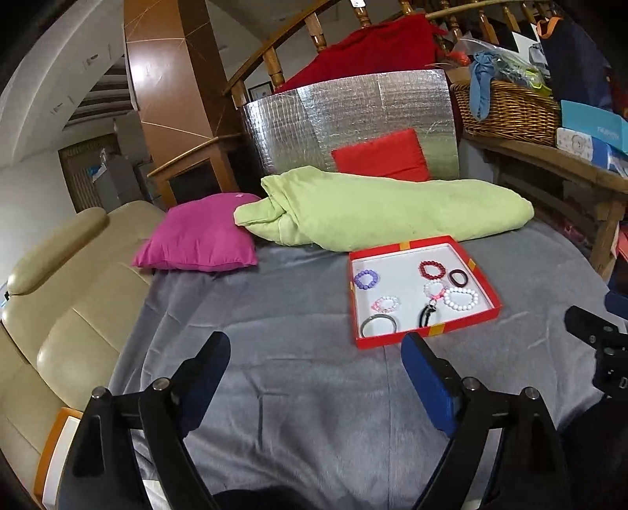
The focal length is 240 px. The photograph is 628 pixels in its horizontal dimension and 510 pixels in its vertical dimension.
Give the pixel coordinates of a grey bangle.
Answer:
(378, 326)

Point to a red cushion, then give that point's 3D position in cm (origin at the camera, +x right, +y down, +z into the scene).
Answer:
[382, 155], at (31.0, -51.0, 96.5)

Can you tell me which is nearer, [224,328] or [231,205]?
[224,328]

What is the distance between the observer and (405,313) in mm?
414

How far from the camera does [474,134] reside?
0.68 metres

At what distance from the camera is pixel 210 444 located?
0.29 m

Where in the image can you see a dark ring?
(458, 277)

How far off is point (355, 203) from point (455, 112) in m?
0.82

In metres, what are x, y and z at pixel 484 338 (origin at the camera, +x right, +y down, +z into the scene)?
(0.282, 0.114, 0.313)

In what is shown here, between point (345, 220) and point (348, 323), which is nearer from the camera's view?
point (348, 323)

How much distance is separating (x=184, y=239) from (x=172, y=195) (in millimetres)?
583

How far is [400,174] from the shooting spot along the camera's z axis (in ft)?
3.13

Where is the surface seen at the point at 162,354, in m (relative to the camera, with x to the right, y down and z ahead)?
(-0.377, 0.212, 0.489)

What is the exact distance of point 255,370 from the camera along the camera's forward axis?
39.9 centimetres

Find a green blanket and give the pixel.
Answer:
(384,212)

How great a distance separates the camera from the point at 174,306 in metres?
0.59

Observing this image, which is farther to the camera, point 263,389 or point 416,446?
point 263,389

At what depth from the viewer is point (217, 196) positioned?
0.81m

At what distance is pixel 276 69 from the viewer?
87.4 centimetres

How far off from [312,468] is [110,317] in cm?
63.3

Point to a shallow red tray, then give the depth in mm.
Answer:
(392,341), 370 mm

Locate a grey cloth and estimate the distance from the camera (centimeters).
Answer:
[294,392], 34.4 centimeters

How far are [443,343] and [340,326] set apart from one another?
0.626 feet
